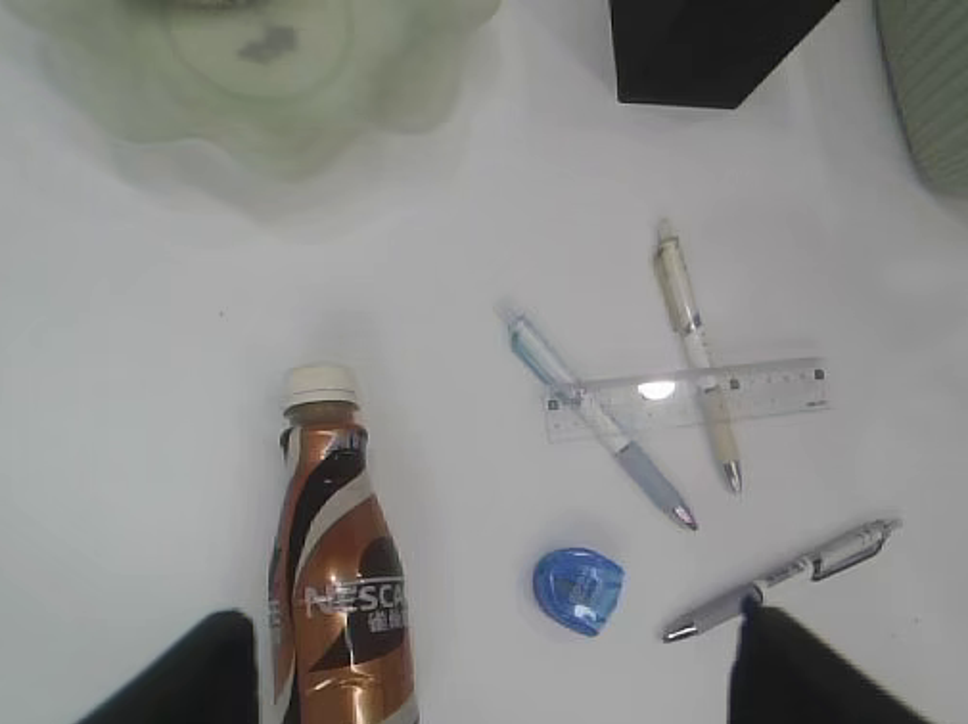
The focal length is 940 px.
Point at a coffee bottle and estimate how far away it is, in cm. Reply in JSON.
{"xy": [338, 577], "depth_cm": 37.8}
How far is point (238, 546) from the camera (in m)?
0.423
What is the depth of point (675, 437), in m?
0.484
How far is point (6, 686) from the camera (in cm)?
39.3
